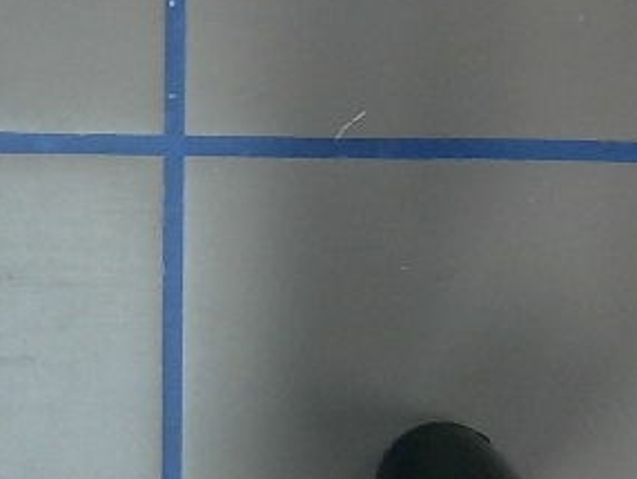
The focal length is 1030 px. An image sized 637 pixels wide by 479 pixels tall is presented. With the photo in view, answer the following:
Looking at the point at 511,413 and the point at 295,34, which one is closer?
the point at 295,34

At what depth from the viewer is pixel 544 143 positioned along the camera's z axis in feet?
1.63

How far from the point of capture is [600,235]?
1.659ft

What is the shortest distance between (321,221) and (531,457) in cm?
15.7

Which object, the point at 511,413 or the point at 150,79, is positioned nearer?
the point at 150,79

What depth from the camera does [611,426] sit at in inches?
20.46

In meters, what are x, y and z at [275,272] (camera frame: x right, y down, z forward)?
(-0.021, 0.016, 0.498)

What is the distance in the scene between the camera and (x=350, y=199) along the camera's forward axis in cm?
49.6

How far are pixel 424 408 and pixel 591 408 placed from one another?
0.268 feet

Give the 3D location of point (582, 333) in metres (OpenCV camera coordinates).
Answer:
(0.128, 0.045, 0.512)

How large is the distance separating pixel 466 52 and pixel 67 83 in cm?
18.9

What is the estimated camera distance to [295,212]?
1.624 feet

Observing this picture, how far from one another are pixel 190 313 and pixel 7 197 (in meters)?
0.10

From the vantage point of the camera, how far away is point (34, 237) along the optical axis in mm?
489

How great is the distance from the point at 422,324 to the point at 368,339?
0.03 meters

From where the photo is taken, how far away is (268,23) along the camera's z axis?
0.48 m

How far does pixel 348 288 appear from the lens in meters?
0.50

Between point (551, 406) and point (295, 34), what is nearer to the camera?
point (295, 34)

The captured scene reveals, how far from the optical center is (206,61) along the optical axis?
0.48 metres

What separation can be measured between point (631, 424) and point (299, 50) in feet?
0.80

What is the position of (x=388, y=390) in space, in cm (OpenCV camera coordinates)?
(3.4, 7.4, 51.0)
